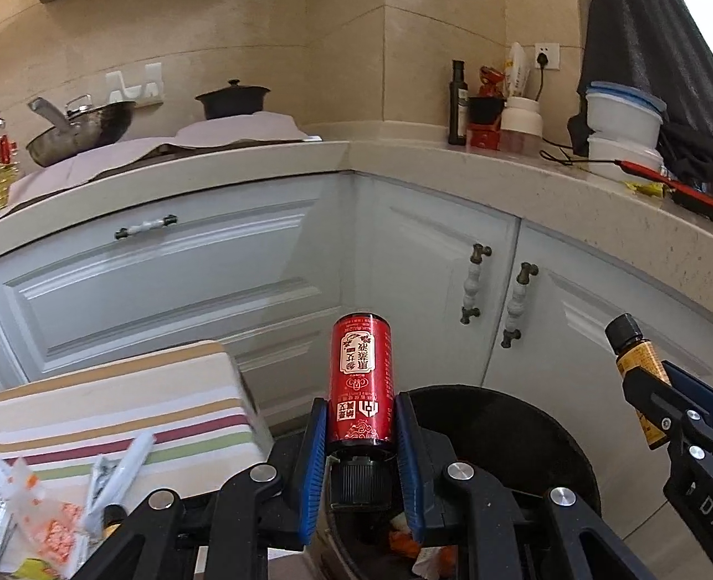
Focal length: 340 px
Between the black trash bin at (550,439) and the red bottle at (362,378), how far is it?
[A] 32.4 cm
[B] 68.0 cm
=> A
Camera distance of the beige L-shaped counter at (522,173)?
[A] 57.2 cm
[B] 32.4 cm
=> B
From this vantage point, how far off is the spot at (442,255)?
[A] 51.7 cm
[B] 244.2 cm
[C] 112.3 cm
=> A
